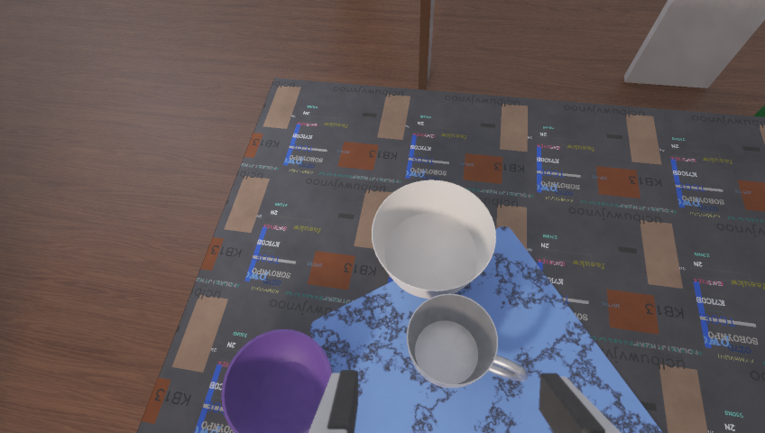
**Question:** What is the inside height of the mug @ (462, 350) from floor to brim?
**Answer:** 76 mm

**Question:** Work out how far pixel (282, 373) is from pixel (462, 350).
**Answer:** 215 mm

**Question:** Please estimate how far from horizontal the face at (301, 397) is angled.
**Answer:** 1°

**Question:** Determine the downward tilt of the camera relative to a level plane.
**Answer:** 61°

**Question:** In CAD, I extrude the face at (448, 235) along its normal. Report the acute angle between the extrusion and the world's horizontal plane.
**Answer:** 90°

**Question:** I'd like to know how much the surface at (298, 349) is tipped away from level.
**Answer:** 54°

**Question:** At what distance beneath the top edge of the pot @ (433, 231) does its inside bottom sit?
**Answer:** 65 mm

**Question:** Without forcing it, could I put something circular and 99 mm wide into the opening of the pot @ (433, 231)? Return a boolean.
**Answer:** true

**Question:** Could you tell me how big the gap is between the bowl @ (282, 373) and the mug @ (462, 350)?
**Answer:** 86 mm

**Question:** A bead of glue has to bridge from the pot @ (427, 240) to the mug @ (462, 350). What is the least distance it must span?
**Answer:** 8 mm

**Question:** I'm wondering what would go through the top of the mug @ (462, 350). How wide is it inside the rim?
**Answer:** 91 mm

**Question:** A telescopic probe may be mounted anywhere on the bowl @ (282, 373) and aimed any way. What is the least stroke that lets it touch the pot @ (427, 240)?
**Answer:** 111 mm

